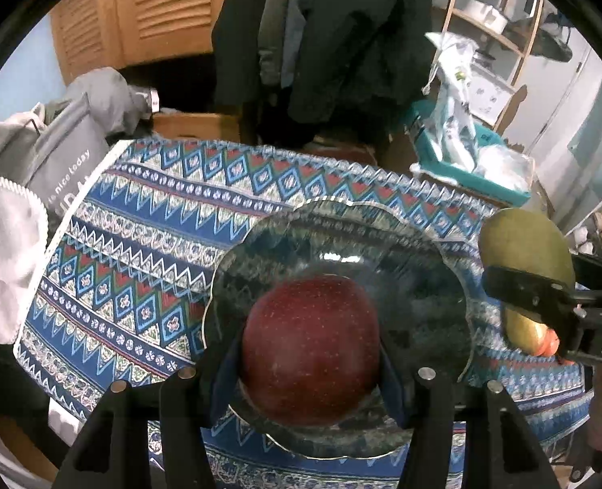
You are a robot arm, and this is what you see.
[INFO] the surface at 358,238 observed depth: 26.5 centimetres
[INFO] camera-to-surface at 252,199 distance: 30.2 centimetres
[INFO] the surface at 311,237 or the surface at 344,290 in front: The surface at 344,290
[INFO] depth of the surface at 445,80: 35.4 centimetres
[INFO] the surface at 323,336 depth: 8.4 centimetres
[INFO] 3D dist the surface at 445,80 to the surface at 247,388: 57.1 centimetres
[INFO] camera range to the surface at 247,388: 8.9 centimetres
